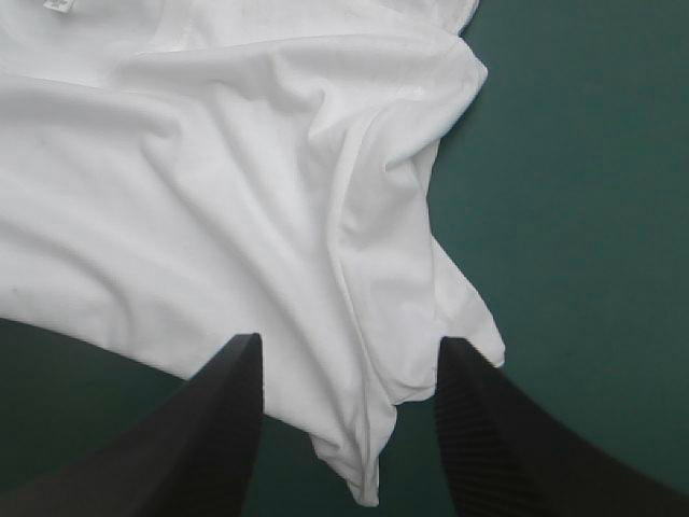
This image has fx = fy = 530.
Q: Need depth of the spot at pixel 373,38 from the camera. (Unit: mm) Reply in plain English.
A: Maybe 324mm.
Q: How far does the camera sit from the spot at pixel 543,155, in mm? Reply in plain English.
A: Looks like 309mm.
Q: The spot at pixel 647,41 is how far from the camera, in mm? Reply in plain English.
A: The camera is 308mm from the spot at pixel 647,41.
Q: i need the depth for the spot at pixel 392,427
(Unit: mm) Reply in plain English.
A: Approximately 278mm.
